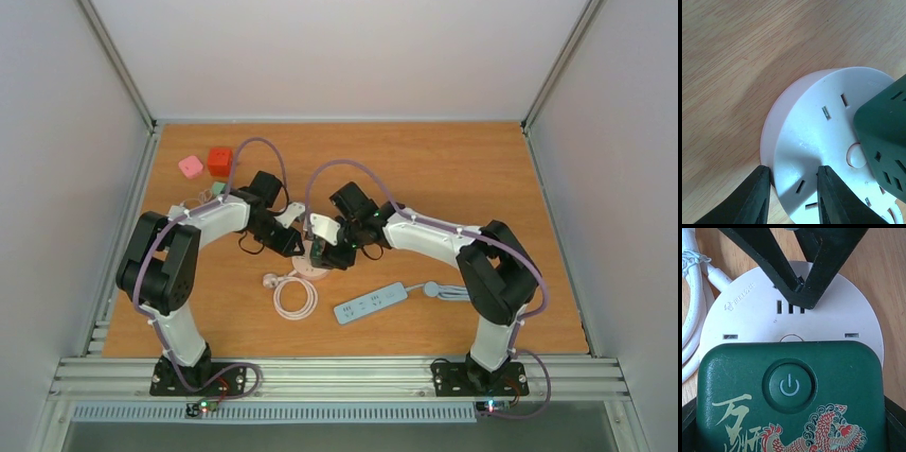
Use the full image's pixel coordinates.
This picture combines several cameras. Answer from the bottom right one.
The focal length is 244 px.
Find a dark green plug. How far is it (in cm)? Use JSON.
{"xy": [790, 407], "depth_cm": 6.8}
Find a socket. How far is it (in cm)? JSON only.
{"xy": [748, 312], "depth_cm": 13.6}
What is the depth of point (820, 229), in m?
0.07
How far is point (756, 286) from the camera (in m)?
0.14
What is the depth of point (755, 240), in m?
0.10
